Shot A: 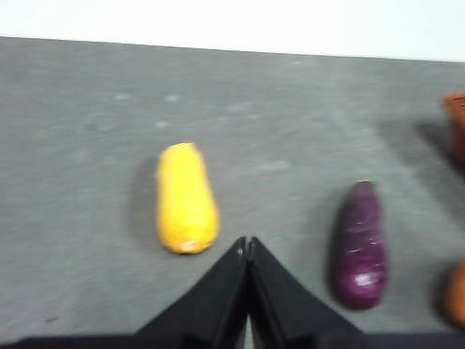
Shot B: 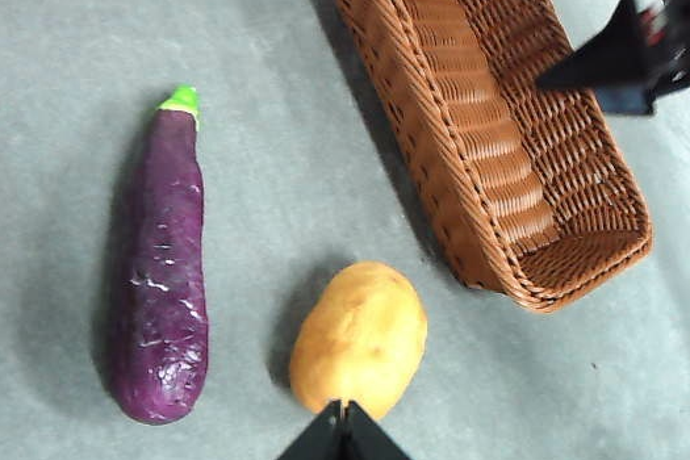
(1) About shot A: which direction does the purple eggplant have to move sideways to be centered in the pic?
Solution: left
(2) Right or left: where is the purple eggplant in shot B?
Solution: left
